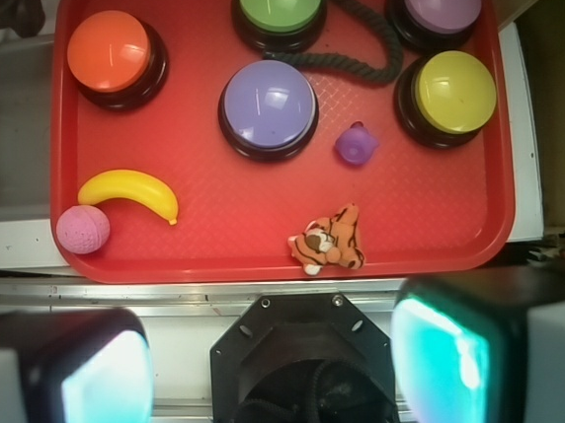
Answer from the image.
1. Distance between the red tray located at (202, 255) and pixel (260, 38) please
[1] 8.9 centimeters [2] 4.1 centimeters [3] 19.3 centimeters [4] 41.9 centimeters
3
2. Estimate, in the real 3D scene, the distance from pixel (56, 97) to the pink ball located at (82, 228).
[1] 12.1 centimeters [2] 6.0 centimeters
1
3. What is the direct line distance between pixel (544, 33) and pixel (33, 233)?
[1] 52.1 centimeters [2] 19.1 centimeters [3] 31.6 centimeters [4] 11.6 centimeters
1
4. Any idea how far pixel (167, 228) is from pixel (214, 165)?
[1] 3.1 centimeters [2] 6.9 centimeters [3] 2.1 centimeters [4] 4.6 centimeters
2
5. For this image, determine the depth of the pink ball located at (82, 228).
[1] 5.3 centimeters [2] 24.5 centimeters [3] 11.4 centimeters
2
6. depth of pixel (427, 105)
[1] 26.1 centimeters [2] 40.0 centimeters
1
7. distance from camera to the red tray located at (202, 255)?
[1] 54.0 centimeters [2] 28.0 centimeters
2
8. I'd like the distance from the camera to pixel (56, 97).
[1] 42.3 centimeters [2] 26.6 centimeters
2
